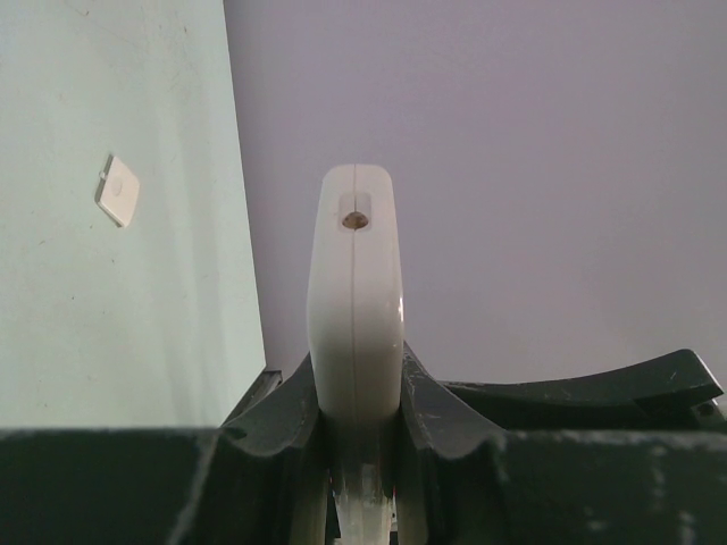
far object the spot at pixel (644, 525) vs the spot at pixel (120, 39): the spot at pixel (120, 39)
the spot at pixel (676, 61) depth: 28.5 inches
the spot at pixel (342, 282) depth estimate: 3.1 inches
